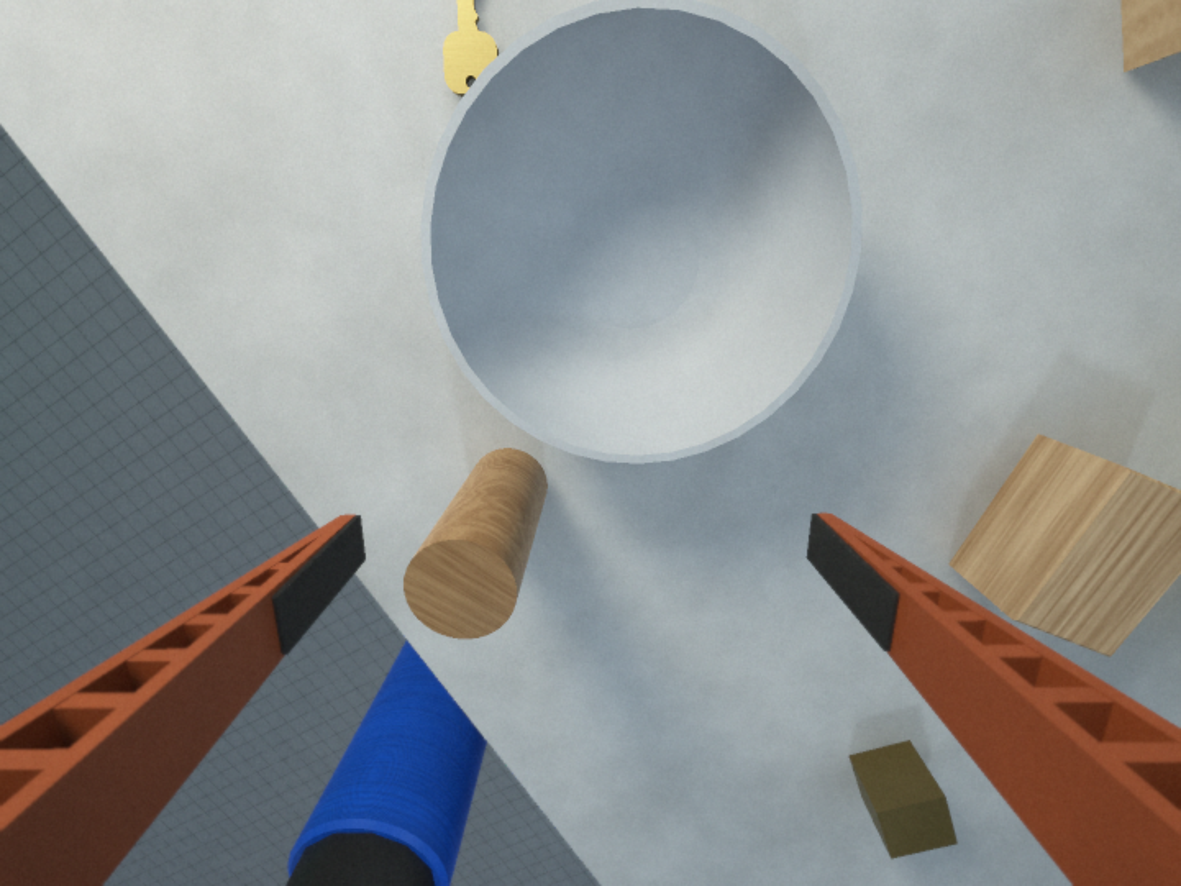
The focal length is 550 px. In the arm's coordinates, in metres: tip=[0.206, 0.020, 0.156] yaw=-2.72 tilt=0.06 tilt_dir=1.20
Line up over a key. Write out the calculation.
Key: pixel (466, 50)
Where the gripper would land: (593, 456)
Gap right in the picture ≈ -0.047 m
Gap up in the picture ≈ 0.135 m
Picture right, in the arm's axes = (cos(yaw), sin(yaw)) = (cos(-2.72), sin(-2.72)) = (-0.912, -0.409)
Picture up, in the arm's axes = (-sin(yaw), cos(yaw)) = (0.409, -0.912)
Move = gap right * picture right + gap up * picture up = -0.047 * (-0.912, -0.409) + 0.135 * (0.409, -0.912) = (0.098, -0.104) m
New position = tip + move = (0.206, 0.020) + (0.098, -0.104) = (0.304, -0.084) m
Length of the move = sqrt(0.098^2 + (-0.104)^2) = 0.143 m
Already lined up (within 0.02 m)? 0.143 >= 0.02, so no
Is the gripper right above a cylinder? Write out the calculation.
Cylinder: pixel (479, 548)
Where the gripper would land: (593, 456)
Gap right in the picture ≈ -0.033 m
Gap up in the picture ≈ -0.017 m
Picture right, in the arm's axes = (cos(yaw), sin(yaw)) = (cos(-2.72), sin(-2.72)) = (-0.912, -0.409)
Picture up, in the arm's axes = (-sin(yaw), cos(yaw)) = (0.409, -0.912)
Move = gap right * picture right + gap up * picture up = -0.033 * (-0.912, -0.409) + (-0.017) * (0.409, -0.912) = (0.023, 0.029) m
New position = tip + move = (0.206, 0.020) + (0.023, 0.029) = (0.229, 0.049) m
Length of the move = sqrt(0.023^2 + 0.029^2) = 0.037 m
Lined up (within 0.02 m)? 0.037 >= 0.02, so no
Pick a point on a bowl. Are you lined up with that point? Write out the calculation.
Bowl: pixel (642, 228)
Where the gripper would land: (593, 456)
Gap right in the picture ≈ 0.017 m
Gap up in the picture ≈ 0.075 m
Picture right, in the arm's axes = (cos(yaw), sin(yaw)) = (cos(-2.72), sin(-2.72)) = (-0.912, -0.409)
Picture up, in the arm's axes = (-sin(yaw), cos(yaw)) = (0.409, -0.912)
Move = gap right * picture right + gap up * picture up = 0.017 * (-0.912, -0.409) + 0.075 * (0.409, -0.912) = (0.015, -0.075) m
New position = tip + move = (0.206, 0.020) + (0.015, -0.075) = (0.221, -0.055) m
Length of the move = sqrt(0.015^2 + (-0.075)^2) = 0.076 m
Lined up (within 0.02 m)? 0.076 >= 0.02, so no
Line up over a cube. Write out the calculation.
Cube: pixel (902, 799)
Where the gripper would land: (593, 456)
Gap right in the picture ≈ 0.146 m
Gap up in the picture ≈ -0.178 m
Picture right, in the arm's axes = (cos(yaw), sin(yaw)) = (cos(-2.72), sin(-2.72)) = (-0.912, -0.409)
Picture up, in the arm's axes = (-sin(yaw), cos(yaw)) = (0.409, -0.912)
Move = gap right * picture right + gap up * picture up = 0.146 * (-0.912, -0.409) + (-0.178) * (0.409, -0.912) = (-0.206, 0.103) m
New position = tip + move = (0.206, 0.020) + (-0.206, 0.103) = (0.000, 0.123) m
Length of the move = sqrt((-0.206)^2 + 0.103^2) = 0.230 m
Already lined up (within 0.02 m)? 0.230 >= 0.02, so no
